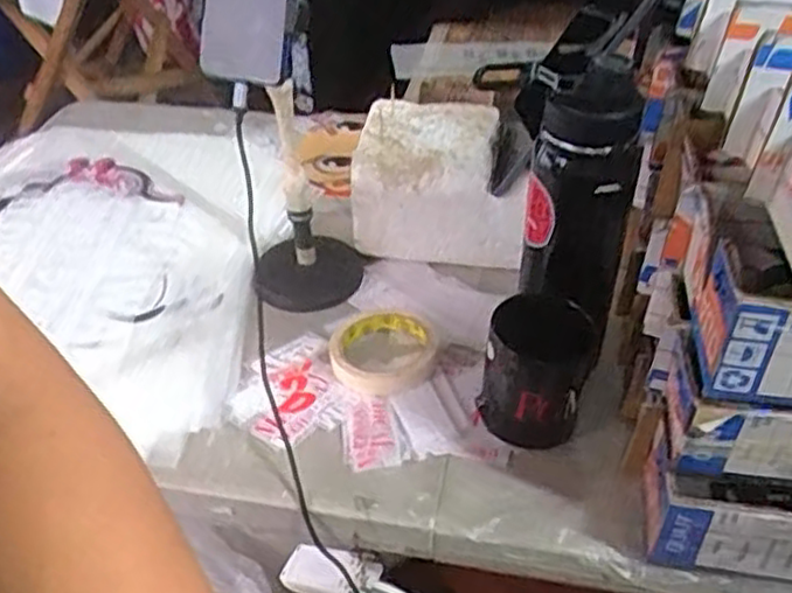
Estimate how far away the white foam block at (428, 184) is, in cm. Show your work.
Endpoints: (351, 183), (526, 183)
Real span ≈ 18.0 cm
Apparent span = 526 - 351 = 175 px
Focal length ≈ 810 px
Distance = focal length × real span / apparent span = 810 × 18.0 / 175 = 83.3 cm
